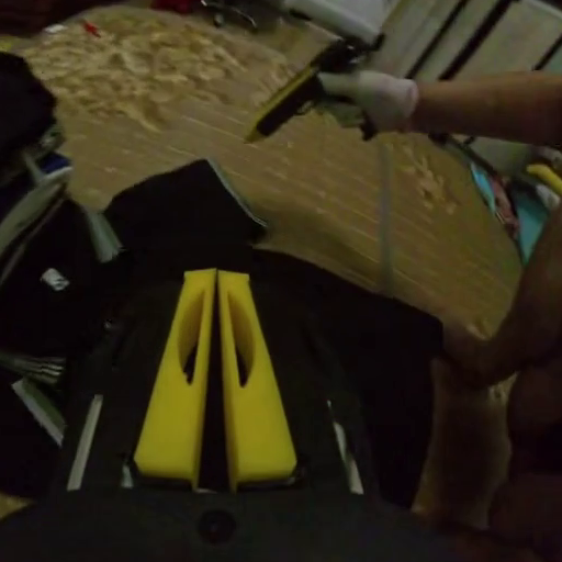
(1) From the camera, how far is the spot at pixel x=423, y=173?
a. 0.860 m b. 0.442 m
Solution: a. 0.860 m
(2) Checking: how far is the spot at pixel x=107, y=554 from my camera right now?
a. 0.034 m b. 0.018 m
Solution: a. 0.034 m
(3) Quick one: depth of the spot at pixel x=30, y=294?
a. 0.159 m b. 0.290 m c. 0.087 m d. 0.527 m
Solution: b. 0.290 m
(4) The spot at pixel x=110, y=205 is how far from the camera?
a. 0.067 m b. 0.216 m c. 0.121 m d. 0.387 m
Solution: d. 0.387 m
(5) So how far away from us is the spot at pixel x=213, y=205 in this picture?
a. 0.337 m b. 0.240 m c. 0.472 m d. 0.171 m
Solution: c. 0.472 m
